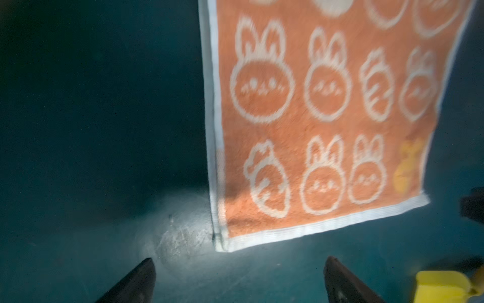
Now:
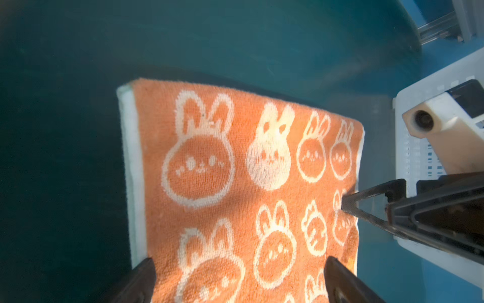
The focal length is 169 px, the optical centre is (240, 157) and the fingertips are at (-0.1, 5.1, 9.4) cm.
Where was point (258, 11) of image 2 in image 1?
out of view
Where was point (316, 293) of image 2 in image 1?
[367, 157]
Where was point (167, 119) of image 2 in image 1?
out of view
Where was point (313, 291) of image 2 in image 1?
[364, 153]
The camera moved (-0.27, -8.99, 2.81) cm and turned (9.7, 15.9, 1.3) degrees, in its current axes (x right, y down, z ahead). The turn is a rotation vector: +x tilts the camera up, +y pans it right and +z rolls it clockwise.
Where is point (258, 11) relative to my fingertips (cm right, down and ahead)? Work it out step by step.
Match in image 1: out of view, so can't triangulate
Depth ≈ 13.7 cm
Right of the camera ≈ 1.5 cm
Down from the camera ≈ -11.1 cm
Offset = (right, down, depth) - fingertips = (1.5, -11.1, 13.7) - (-0.1, 5.1, 9.4) = (1.6, -16.2, 4.3) cm
Would closing now pinch that exact spot? no
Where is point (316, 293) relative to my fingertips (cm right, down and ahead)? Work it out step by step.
Match in image 1: (367, 157)
Lens distortion: small, but non-square pixels can throw off triangulation
Depth ≈ 17.1 cm
Right of the camera ≈ 7.8 cm
Down from the camera ≈ 12.8 cm
Offset = (right, down, depth) - fingertips = (7.8, 12.8, 17.1) - (-0.1, 5.1, 9.4) = (7.9, 7.7, 7.7) cm
Would closing now pinch that exact spot? no
